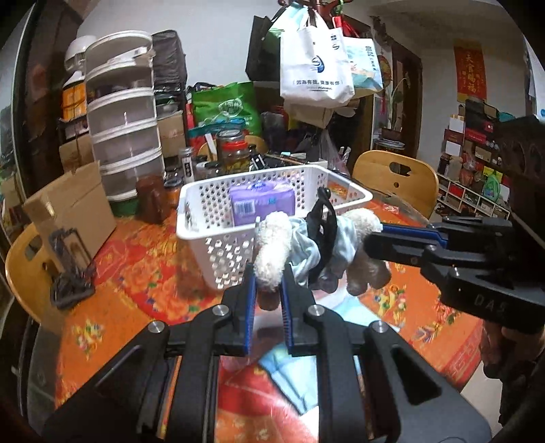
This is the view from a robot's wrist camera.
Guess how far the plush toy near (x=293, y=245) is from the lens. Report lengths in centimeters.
The distance from the camera to the plush toy near (x=293, y=245) is 11.9 centimeters.
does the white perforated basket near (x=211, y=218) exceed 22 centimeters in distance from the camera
yes
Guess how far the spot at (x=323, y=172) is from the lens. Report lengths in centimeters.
Seen from the camera, the spot at (x=323, y=172) lies at a depth of 47.7 centimeters.
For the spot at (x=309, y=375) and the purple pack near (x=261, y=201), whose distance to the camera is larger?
Of the spot at (x=309, y=375) and the purple pack near (x=261, y=201), the one with the larger depth is the purple pack near (x=261, y=201).
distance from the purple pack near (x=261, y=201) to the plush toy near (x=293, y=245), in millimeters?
As the crow flies, the purple pack near (x=261, y=201) to the plush toy near (x=293, y=245) is 293 millimeters.
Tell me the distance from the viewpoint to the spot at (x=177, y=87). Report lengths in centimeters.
The spot at (x=177, y=87) has a depth from the camera of 88.8 centimeters.
